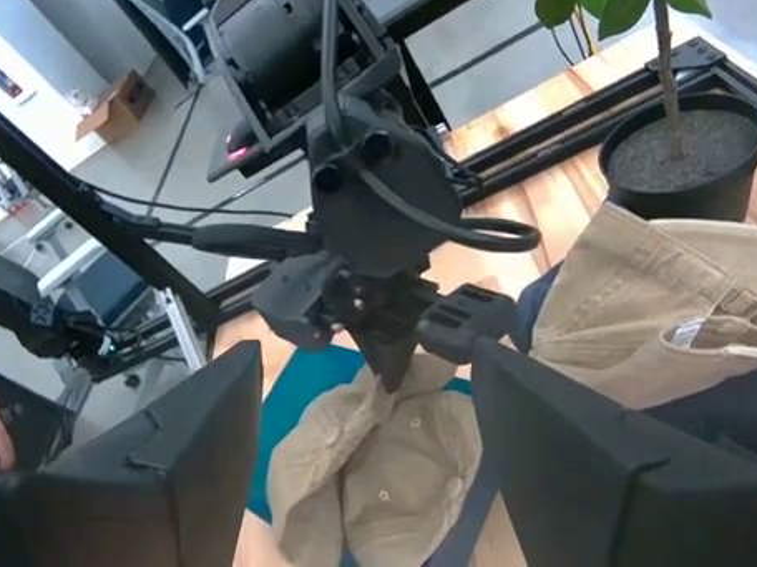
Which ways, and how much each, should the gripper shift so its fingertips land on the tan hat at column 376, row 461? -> Right by 3.5 cm / down by 24.9 cm / forward by 26.6 cm
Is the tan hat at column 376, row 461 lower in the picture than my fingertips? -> Yes
